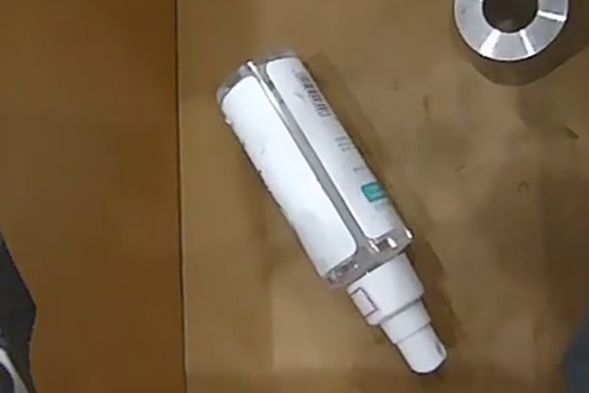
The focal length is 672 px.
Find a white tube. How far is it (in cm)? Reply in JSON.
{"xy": [318, 189], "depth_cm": 26.1}
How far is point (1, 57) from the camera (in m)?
0.24
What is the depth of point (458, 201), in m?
0.28
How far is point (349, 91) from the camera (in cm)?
30.0
